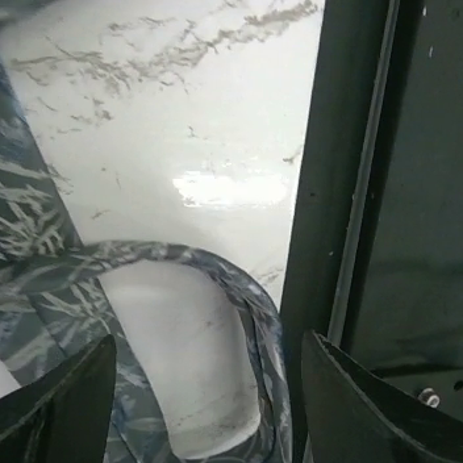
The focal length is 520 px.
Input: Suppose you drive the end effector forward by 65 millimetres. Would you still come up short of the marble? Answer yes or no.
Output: Yes.
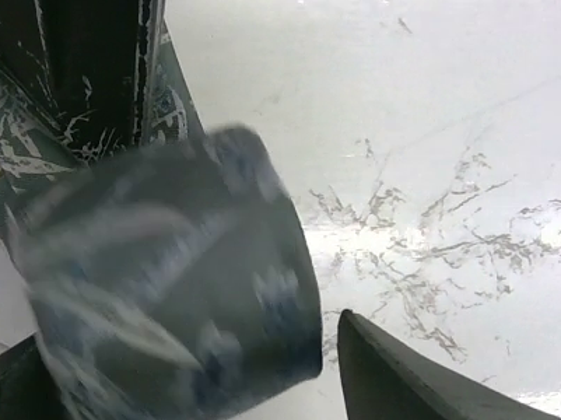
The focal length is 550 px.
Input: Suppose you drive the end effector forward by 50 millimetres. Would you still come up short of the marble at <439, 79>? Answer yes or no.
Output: Yes.
